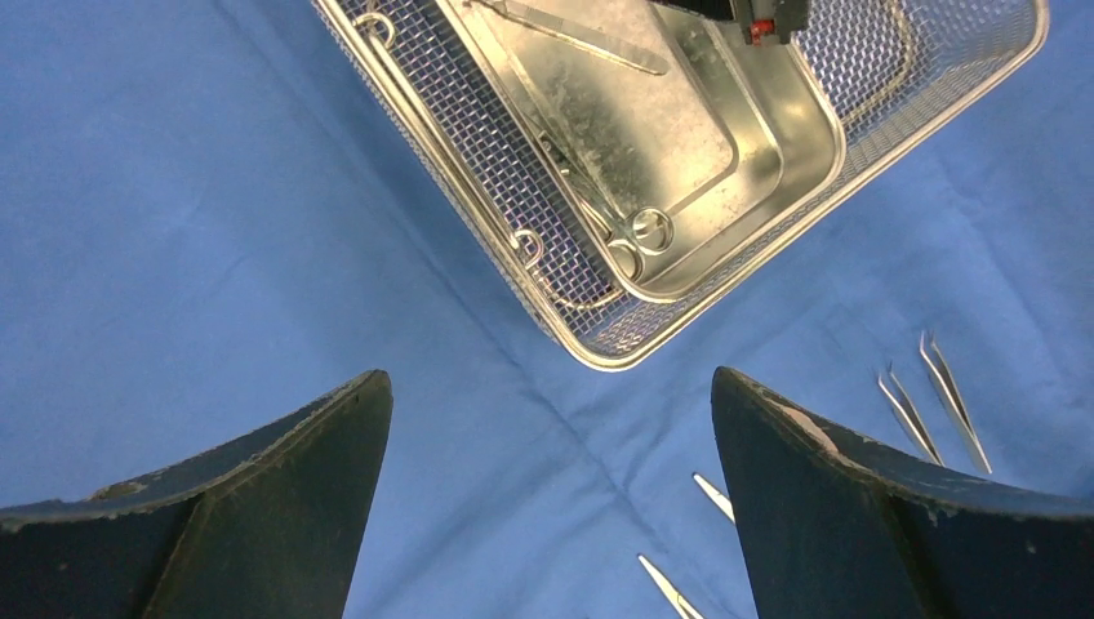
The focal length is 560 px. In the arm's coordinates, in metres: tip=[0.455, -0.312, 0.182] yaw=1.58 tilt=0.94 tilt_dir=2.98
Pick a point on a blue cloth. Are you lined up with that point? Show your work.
Blue cloth: at (244, 261)
Spot straight below the gripper: (486, 357)
Gap right in the picture ≈ -0.122 m
Gap up in the picture ≈ 0.050 m
Picture right, in the arm's axes = (cos(yaw), sin(yaw)) = (cos(1.58), sin(1.58)) = (-0.009, 1.000)
Picture up, in the arm's axes = (-sin(yaw), cos(yaw)) = (-1.000, -0.009)
Move = gap right × picture right + gap up × picture up = -0.122 × (-0.009, 1.000) + 0.050 × (-1.000, -0.009) = (-0.049, -0.122) m
Target = tip + move = (0.455, -0.312) + (-0.049, -0.122) = (0.406, -0.434) m
Distance to move = √((-0.049)² + (-0.122)²) = 0.131 m
Lined up (within 0.02 m)? 0.131 ≥ 0.02, so no
